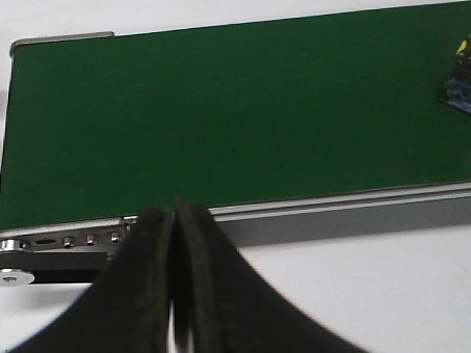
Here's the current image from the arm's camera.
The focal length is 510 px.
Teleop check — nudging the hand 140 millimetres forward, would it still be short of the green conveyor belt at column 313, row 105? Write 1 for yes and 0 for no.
1

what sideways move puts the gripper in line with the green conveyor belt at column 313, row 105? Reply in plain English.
Lining my fingers up with the green conveyor belt at column 313, row 105 takes a sideways move of 10.1 centimetres right.

